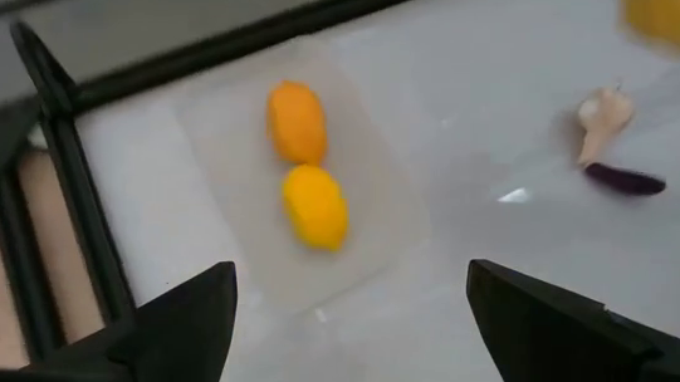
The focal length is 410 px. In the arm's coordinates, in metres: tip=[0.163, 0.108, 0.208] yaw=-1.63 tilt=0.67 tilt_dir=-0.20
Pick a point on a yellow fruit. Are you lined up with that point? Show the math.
Yellow fruit: at (316, 207)
Going straight down, the gripper lands at: (297, 324)
Gap right in the picture: about 0.010 m
Gap up in the picture: about 0.081 m
Picture right, in the arm's axes = (cos(yaw), sin(yaw)) = (cos(-1.63), sin(-1.63)) = (-0.059, -0.998)
Picture up, in the arm's axes = (-sin(yaw), cos(yaw)) = (0.998, -0.059)
Move = gap right * picture right + gap up * picture up = 0.010 * (-0.059, -0.998) + 0.081 * (0.998, -0.059) = (0.080, -0.015) m
New position = tip + move = (0.163, 0.108) + (0.080, -0.015) = (0.243, 0.093) m
Distance to move = sqrt(0.080^2 + (-0.015)^2) = 0.081 m
Lined up (within 0.02 m)? 0.081 >= 0.02, so no
